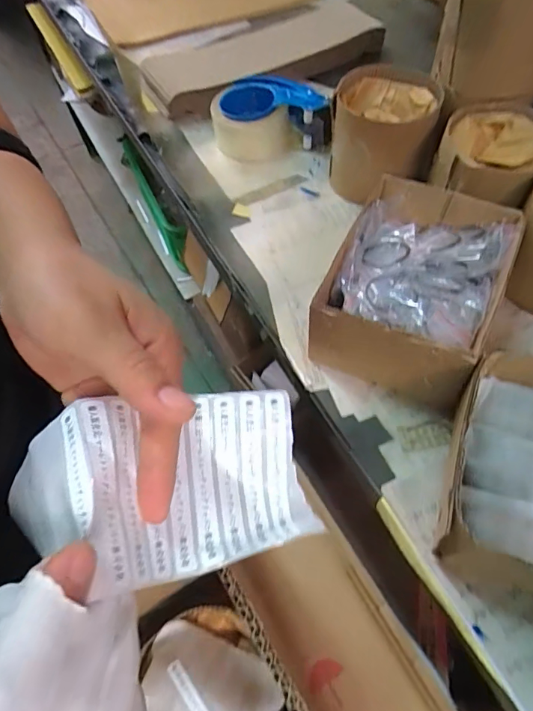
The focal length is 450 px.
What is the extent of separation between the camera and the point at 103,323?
7.41 inches

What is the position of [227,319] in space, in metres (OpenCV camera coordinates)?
(-0.077, -0.072, 0.897)

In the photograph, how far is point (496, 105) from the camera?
0.506 m

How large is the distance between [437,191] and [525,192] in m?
0.090

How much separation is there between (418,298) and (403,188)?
0.145 meters

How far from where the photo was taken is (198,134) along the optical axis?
26.10 inches

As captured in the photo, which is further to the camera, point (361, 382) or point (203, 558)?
point (361, 382)

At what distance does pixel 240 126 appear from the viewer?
1.999ft

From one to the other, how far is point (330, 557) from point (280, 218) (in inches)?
16.18

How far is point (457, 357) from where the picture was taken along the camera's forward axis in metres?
0.359

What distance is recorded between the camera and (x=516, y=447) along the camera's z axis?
359 millimetres

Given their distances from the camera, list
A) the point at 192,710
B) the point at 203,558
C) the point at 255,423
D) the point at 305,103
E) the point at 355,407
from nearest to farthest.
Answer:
the point at 203,558
the point at 255,423
the point at 192,710
the point at 355,407
the point at 305,103

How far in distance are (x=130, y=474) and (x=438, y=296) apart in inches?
11.56

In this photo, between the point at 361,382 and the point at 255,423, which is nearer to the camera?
the point at 255,423

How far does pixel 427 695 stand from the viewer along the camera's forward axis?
1.483ft

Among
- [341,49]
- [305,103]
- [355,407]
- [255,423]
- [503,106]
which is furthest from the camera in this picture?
[341,49]

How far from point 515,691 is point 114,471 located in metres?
0.323

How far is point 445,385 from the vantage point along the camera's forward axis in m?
0.390

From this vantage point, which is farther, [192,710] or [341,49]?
[341,49]

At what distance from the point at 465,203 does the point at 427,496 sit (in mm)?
288

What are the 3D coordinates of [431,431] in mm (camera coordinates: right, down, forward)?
(152, 70, 415)

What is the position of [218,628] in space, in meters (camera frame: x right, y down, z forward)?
(-0.041, 0.231, 0.381)

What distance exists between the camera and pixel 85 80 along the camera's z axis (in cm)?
99.0
